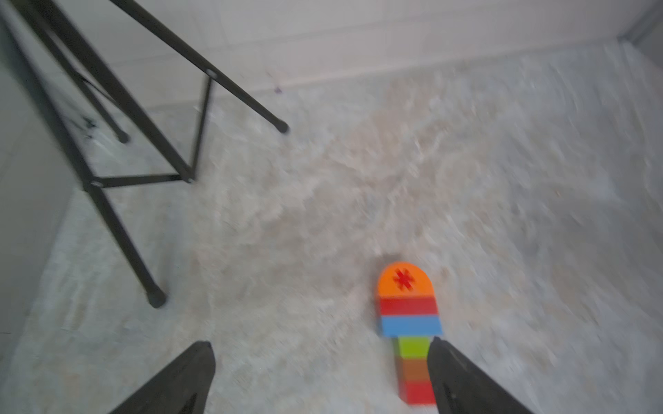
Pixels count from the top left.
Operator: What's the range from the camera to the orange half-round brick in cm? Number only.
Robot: 27.6
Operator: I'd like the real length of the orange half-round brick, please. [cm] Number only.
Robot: 5.9
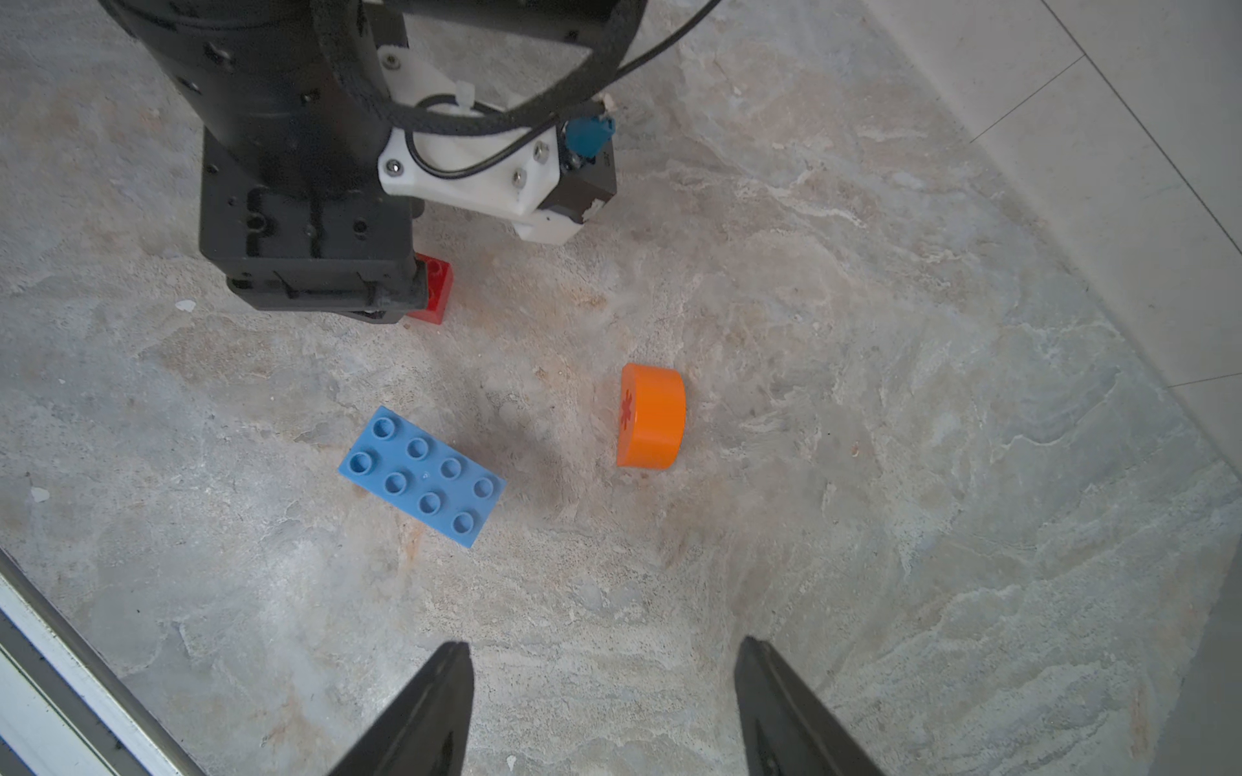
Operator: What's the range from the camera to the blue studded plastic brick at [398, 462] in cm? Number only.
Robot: 19.0
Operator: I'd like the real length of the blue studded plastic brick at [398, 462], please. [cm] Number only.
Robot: 6.3
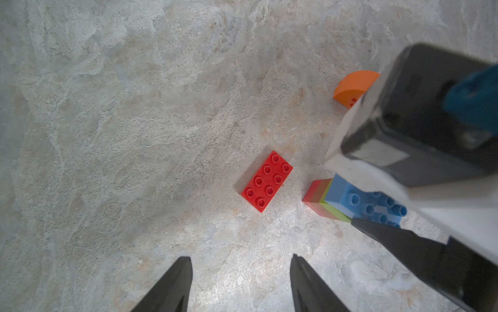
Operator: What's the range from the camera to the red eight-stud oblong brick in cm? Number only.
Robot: 19.8
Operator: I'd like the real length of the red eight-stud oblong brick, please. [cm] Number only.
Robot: 6.2
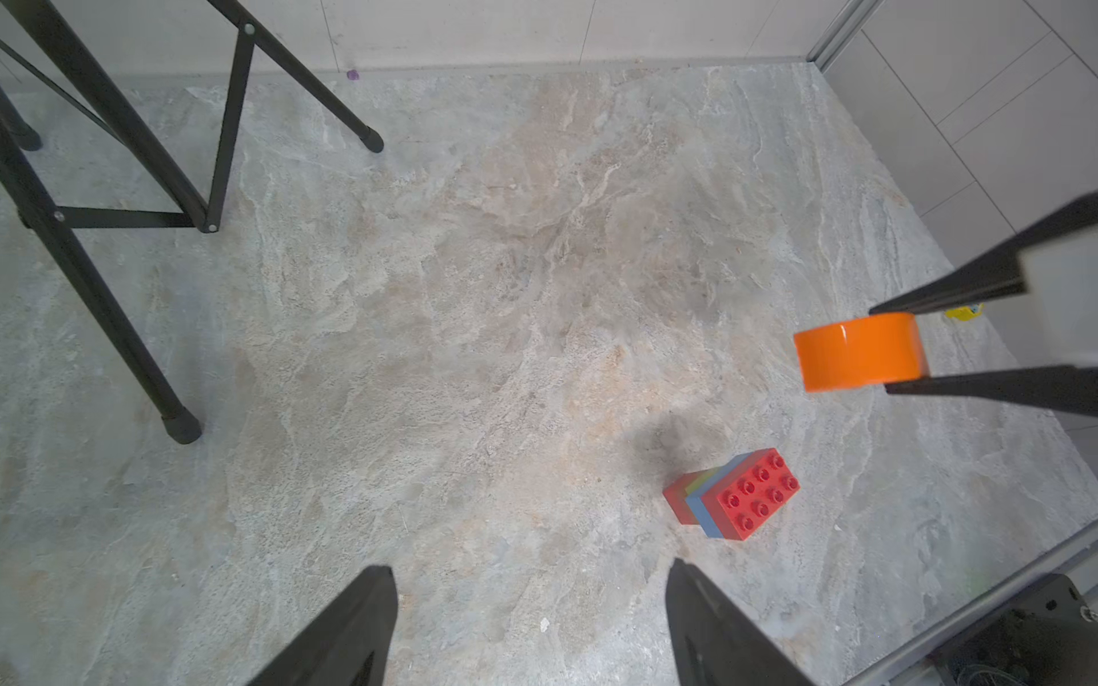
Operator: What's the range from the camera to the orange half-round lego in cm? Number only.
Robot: 20.1
